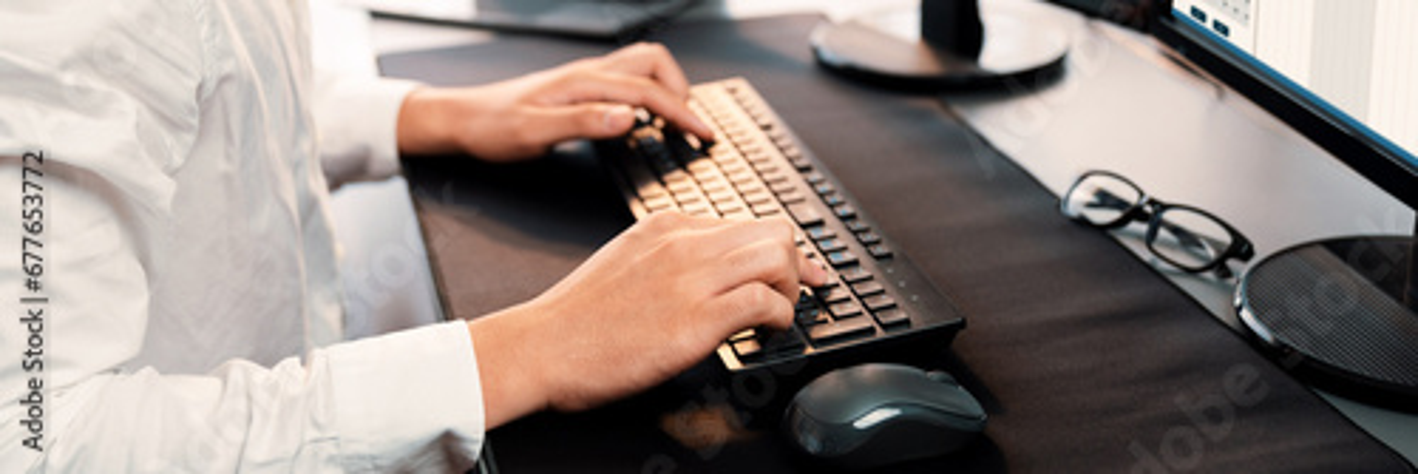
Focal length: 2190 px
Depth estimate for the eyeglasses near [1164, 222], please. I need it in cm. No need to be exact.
134
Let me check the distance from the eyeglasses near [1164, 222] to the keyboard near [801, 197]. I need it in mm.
223
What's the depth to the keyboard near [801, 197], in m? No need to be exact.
1.35
